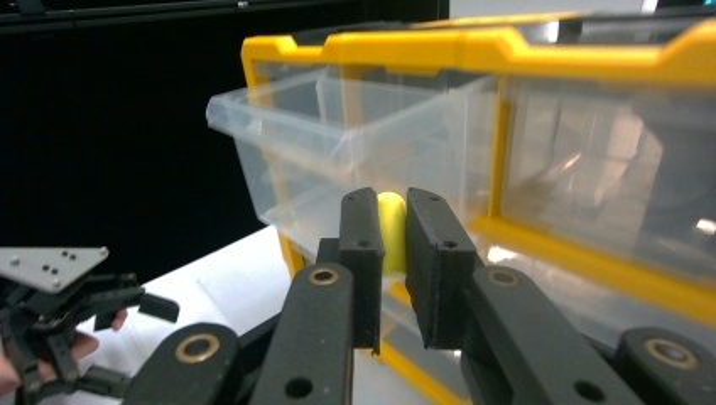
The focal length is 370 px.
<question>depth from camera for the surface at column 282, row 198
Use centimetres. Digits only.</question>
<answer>20.4</answer>
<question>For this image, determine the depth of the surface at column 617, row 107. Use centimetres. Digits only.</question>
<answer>14.5</answer>
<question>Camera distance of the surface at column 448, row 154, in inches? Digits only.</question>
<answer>6.8</answer>
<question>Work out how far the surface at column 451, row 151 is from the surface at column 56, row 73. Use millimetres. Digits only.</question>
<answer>1146</answer>
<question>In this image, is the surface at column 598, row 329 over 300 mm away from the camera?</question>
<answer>No</answer>
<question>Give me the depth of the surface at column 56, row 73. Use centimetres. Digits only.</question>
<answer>92.7</answer>
